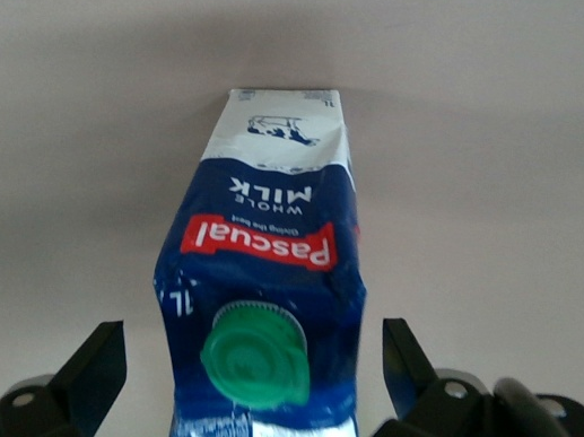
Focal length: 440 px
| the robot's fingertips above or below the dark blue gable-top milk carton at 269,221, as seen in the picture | Below. |
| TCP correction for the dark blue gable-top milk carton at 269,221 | Right 0.006 m, up 0.037 m. |
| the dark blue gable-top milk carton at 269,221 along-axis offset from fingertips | 0.015 m. |
